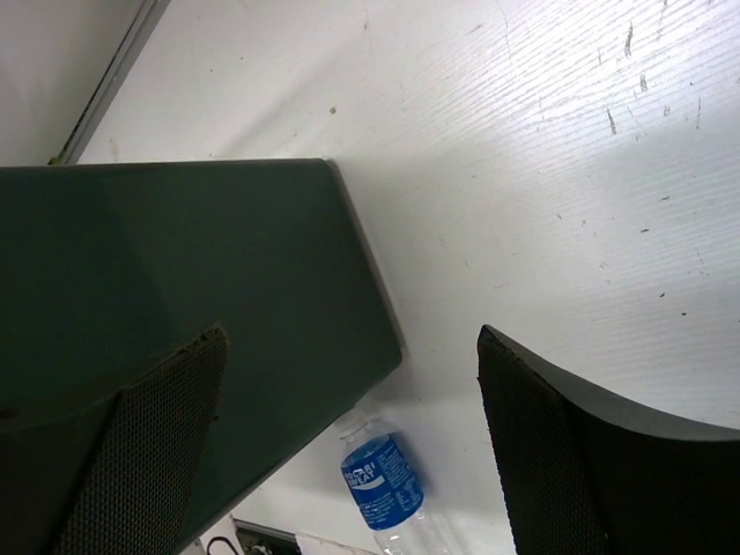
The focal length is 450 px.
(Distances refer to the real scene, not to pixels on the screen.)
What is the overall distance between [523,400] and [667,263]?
227mm

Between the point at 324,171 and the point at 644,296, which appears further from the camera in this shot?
the point at 324,171

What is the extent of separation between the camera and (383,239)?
16.13 inches

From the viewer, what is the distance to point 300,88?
0.42m

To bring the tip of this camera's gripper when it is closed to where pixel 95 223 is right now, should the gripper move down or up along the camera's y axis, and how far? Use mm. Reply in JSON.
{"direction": "up", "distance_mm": 50}

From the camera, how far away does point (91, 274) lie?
0.779 feet

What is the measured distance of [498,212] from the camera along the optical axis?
1.092 feet

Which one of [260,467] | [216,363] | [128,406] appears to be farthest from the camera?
[260,467]

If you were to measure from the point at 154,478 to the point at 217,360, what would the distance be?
0.150 feet

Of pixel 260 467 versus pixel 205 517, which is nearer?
pixel 205 517

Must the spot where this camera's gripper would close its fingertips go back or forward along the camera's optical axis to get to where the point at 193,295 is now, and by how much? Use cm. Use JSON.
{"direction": "forward", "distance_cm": 13.0}

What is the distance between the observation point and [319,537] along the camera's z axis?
64.0 cm

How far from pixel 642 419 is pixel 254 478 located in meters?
0.26

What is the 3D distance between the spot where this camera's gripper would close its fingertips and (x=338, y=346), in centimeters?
21.8

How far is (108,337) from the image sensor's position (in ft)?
0.78

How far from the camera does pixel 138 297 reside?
0.25 meters

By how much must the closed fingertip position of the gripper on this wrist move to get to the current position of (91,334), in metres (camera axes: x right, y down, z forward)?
(-0.136, 0.009, 0.081)

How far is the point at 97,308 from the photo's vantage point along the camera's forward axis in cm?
23.6

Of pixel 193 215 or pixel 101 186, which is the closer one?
pixel 101 186

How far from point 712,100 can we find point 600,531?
26.1 cm

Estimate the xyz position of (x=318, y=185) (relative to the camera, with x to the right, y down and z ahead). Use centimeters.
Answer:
(-4.5, -8.6, 39.5)

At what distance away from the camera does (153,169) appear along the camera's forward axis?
0.28 meters

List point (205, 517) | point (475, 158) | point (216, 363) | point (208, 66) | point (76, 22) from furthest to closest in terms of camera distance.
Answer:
point (76, 22)
point (208, 66)
point (475, 158)
point (205, 517)
point (216, 363)

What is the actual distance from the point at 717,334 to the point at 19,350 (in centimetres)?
37.5

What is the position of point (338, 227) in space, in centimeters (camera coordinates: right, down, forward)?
(-2.8, -5.1, 40.1)

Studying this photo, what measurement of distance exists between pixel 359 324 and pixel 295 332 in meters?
0.07

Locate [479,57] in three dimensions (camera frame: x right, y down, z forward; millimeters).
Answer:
(75, -156, 309)
